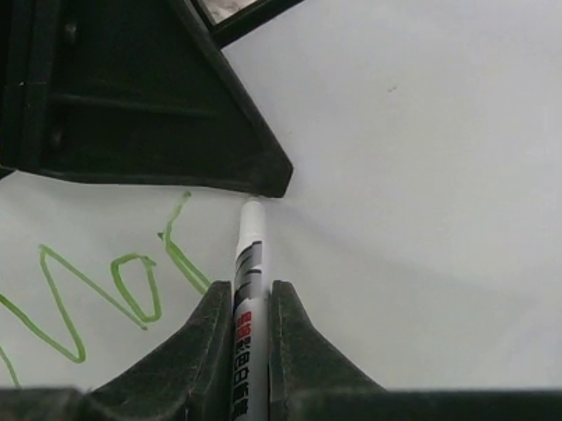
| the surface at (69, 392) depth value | 35 mm |
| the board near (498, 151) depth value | 191 mm |
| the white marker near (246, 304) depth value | 124 mm |
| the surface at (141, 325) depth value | 207 mm |
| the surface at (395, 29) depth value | 161 mm |
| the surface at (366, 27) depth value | 160 mm |
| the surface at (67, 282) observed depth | 194 mm |
